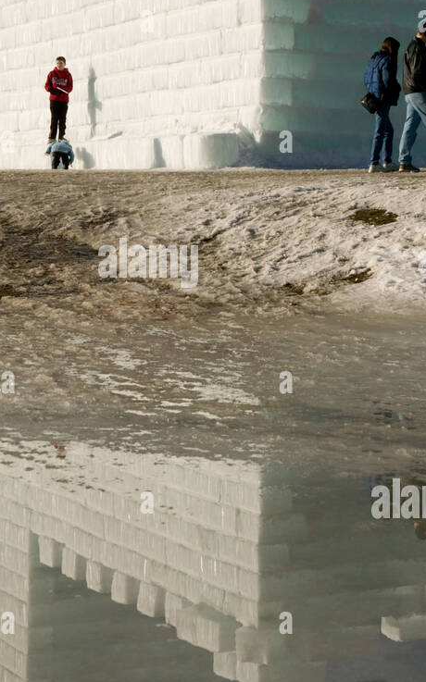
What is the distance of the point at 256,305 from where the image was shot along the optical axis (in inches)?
389

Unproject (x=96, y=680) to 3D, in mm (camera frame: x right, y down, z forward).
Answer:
(-267, 779, 3047)

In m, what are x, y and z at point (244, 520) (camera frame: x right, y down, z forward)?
(0.10, 0.58, 4.32)

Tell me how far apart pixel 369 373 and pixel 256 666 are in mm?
4137

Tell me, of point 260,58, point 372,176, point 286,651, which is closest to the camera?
point 286,651

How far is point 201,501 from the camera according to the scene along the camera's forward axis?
4.57 metres

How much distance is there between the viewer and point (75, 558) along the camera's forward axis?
3.88 meters

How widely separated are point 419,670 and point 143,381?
387cm

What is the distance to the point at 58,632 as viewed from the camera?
3334 mm

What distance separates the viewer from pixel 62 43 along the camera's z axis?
26748 mm

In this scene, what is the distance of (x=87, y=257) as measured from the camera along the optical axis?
1133 cm

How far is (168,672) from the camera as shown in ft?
10.2

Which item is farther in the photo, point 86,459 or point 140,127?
point 140,127

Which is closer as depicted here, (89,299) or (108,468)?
(108,468)

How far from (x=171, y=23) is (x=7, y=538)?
19.8 metres

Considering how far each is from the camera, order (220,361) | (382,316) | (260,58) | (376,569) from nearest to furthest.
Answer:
(376,569), (220,361), (382,316), (260,58)

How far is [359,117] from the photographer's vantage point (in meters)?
21.7

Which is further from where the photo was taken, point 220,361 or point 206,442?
point 220,361

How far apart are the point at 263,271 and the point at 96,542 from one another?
23.0 ft

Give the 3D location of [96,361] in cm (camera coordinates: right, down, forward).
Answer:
(-66, 12, 750)

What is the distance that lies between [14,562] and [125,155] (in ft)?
63.6

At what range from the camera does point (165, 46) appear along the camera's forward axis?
76.1 feet

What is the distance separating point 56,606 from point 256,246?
8121 millimetres
